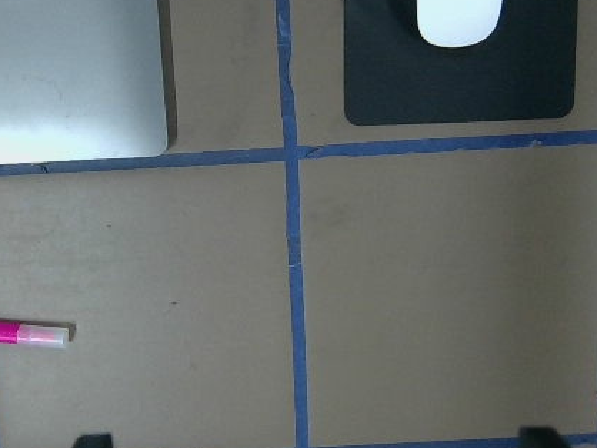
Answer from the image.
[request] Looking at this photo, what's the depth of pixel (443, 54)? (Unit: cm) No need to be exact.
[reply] 47 cm or so.
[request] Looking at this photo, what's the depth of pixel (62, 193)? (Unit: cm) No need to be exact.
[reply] 48 cm or so.
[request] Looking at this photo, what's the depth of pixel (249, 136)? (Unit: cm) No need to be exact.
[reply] 48 cm or so.
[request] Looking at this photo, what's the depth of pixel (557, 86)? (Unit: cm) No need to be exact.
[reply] 48 cm or so.
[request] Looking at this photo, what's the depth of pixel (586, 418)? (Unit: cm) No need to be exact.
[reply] 54 cm or so.
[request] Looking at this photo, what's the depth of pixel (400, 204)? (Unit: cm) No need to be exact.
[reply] 50 cm or so.
